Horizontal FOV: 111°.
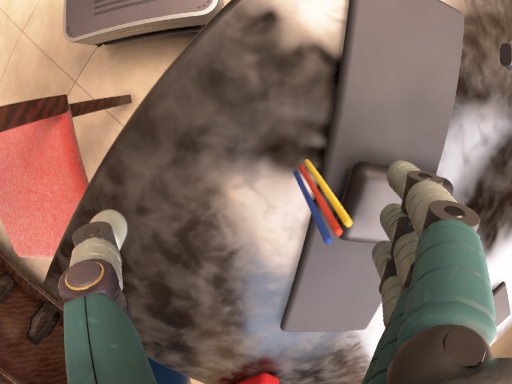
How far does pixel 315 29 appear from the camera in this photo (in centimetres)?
22.4

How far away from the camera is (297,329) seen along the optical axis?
358 mm

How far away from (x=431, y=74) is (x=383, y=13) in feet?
0.272

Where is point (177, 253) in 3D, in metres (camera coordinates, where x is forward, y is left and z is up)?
(0.320, 0.099, -0.078)

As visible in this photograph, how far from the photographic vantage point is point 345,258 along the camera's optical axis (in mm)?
307

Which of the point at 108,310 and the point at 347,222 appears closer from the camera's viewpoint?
the point at 108,310

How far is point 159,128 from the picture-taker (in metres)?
0.260

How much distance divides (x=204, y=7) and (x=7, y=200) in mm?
864

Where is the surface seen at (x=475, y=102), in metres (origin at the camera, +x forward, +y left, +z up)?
(0.247, -0.284, 0.116)

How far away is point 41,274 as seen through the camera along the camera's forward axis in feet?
4.403

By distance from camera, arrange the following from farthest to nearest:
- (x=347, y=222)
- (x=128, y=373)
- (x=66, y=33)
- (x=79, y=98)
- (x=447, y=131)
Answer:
(x=79, y=98) > (x=66, y=33) > (x=447, y=131) > (x=347, y=222) > (x=128, y=373)

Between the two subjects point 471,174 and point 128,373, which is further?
point 471,174

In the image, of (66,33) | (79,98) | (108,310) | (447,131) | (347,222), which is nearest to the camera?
(108,310)

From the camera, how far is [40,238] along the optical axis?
0.653 metres

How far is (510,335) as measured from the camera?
1042 millimetres

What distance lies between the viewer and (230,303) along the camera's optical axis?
35.6cm

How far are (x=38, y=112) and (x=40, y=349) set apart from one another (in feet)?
4.828

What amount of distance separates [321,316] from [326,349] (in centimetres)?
12.8

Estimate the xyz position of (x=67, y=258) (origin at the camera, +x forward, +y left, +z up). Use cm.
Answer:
(32.6, 28.8, -10.2)

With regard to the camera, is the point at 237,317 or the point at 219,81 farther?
the point at 237,317

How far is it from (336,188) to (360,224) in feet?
0.149

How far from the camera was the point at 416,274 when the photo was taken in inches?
3.13

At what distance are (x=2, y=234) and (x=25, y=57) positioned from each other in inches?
47.32
